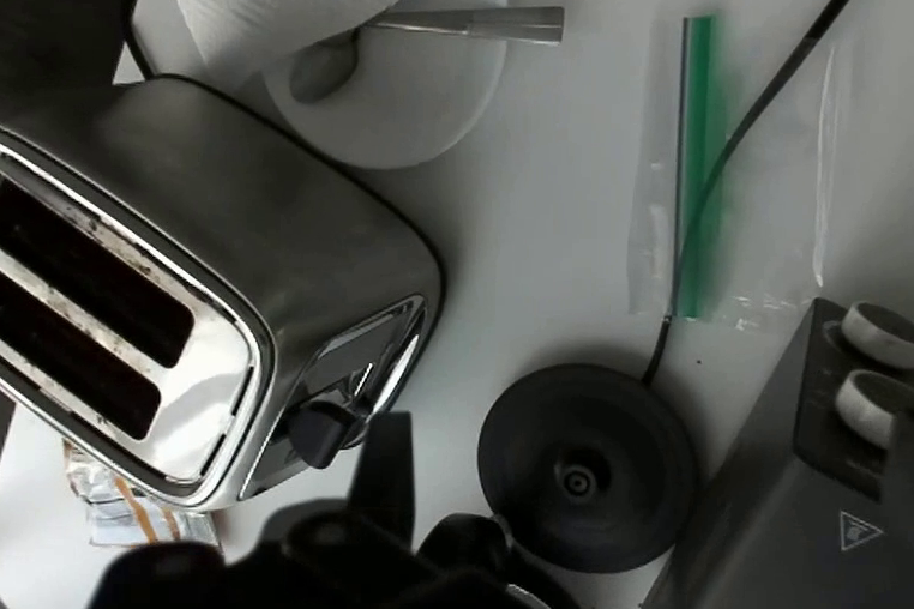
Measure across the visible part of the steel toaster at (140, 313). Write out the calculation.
Actual span: about 22.4 cm
Opposite edges: (56, 432), (272, 128)
Span in the image = sqrt((272 - 56)^2 + (432 - 128)^2) = 373 px
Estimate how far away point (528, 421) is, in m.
0.559
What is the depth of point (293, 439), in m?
0.472
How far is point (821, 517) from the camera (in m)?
0.330
